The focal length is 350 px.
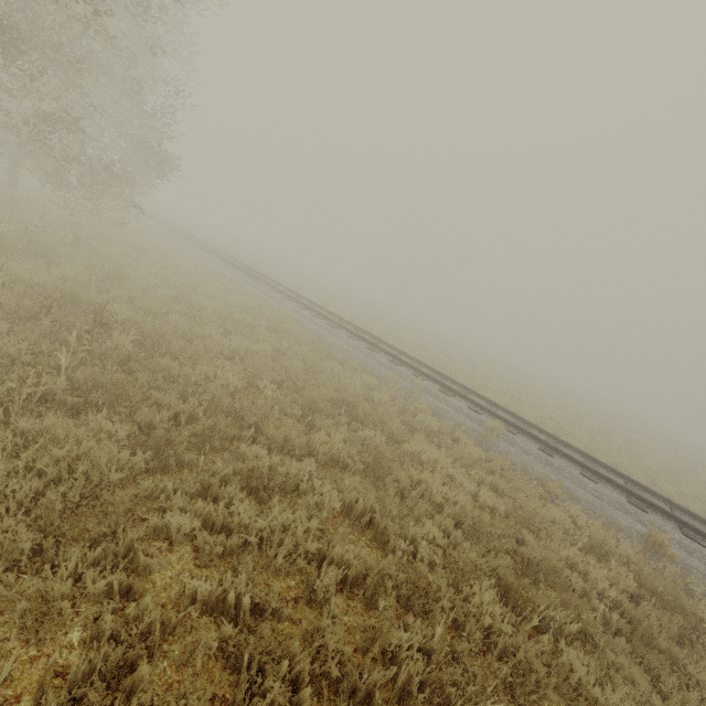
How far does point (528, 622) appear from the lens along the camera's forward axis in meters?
4.11

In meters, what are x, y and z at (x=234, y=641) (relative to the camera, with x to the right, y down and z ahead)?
(-0.87, 2.12, 2.59)

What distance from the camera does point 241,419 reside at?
575 cm

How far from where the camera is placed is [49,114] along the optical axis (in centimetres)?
913

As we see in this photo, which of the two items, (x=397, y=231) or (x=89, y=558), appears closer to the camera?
(x=89, y=558)

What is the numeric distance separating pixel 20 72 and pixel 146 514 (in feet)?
30.7

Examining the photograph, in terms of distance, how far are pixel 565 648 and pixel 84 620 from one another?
15.2 ft

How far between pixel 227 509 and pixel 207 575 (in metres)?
0.82

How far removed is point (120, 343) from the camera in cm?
576

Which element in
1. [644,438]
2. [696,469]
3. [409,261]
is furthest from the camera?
[409,261]

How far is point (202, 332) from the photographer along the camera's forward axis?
8.22 m

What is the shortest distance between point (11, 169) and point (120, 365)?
1486cm

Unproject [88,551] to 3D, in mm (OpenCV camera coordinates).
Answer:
(-2280, 1709, 3047)

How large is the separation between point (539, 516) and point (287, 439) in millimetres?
4659

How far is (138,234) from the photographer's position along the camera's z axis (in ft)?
57.3

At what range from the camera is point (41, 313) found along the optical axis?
5703 mm

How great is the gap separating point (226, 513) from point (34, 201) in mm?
16945

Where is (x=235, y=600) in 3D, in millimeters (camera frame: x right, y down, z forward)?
(-1013, 2135, 3043)

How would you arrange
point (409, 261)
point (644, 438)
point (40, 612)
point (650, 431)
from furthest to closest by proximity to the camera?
point (409, 261), point (650, 431), point (644, 438), point (40, 612)

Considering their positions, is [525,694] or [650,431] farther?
[650,431]

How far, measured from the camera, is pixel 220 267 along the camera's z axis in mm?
18219

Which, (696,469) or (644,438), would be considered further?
(644,438)

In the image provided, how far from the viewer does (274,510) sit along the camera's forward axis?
3676mm
